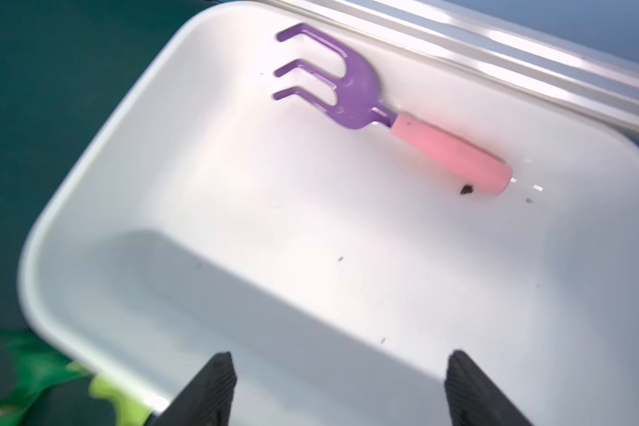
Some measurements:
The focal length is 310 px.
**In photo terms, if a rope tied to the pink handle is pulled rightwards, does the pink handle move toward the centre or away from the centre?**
away from the centre

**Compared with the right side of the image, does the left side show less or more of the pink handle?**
less

